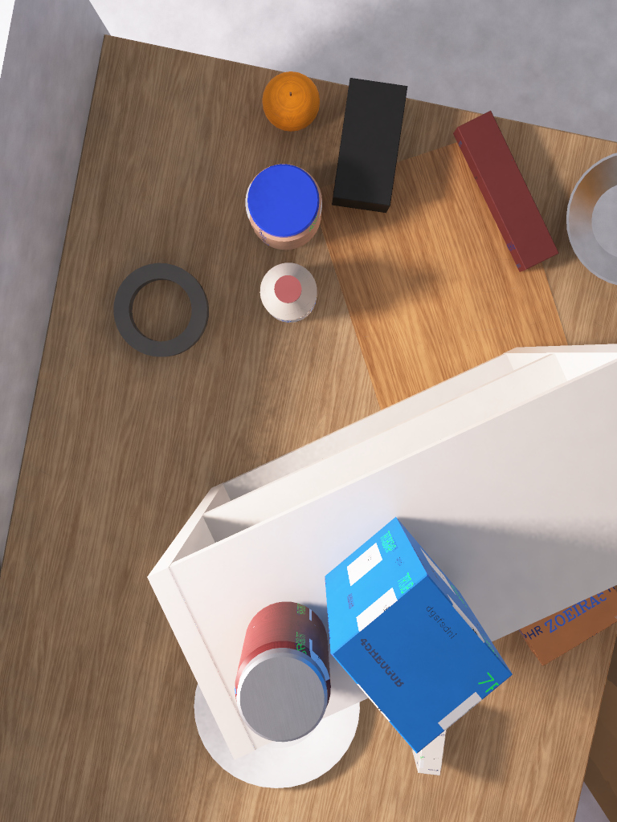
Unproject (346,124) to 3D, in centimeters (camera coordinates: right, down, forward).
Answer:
(4.4, -33.3, 121.1)

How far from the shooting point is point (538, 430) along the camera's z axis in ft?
2.54

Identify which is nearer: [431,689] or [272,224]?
[431,689]

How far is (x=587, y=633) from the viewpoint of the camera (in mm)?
1243

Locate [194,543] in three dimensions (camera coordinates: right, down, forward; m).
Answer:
(-0.101, 0.117, 0.922)

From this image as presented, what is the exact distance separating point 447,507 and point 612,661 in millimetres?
1396

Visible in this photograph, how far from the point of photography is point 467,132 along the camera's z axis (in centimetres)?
123.7

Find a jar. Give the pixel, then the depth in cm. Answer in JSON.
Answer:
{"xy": [284, 206], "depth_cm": 115.8}

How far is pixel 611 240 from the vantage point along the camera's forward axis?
4.196ft

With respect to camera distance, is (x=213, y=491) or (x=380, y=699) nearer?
(x=380, y=699)

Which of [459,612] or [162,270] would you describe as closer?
[459,612]

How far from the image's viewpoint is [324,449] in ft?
4.19

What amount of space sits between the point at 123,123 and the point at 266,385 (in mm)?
365

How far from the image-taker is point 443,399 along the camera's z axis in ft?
4.18

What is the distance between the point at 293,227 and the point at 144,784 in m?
0.72

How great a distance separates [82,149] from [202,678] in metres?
0.74

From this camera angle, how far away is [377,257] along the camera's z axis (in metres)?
1.28

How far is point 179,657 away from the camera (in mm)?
1311
